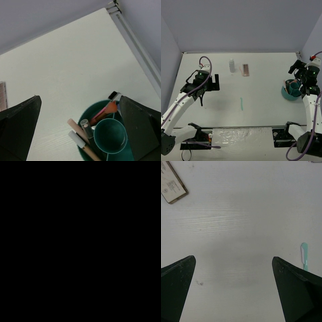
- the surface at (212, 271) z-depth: 0.31 m.
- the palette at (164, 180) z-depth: 0.28 m.
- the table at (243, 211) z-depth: 0.31 m.
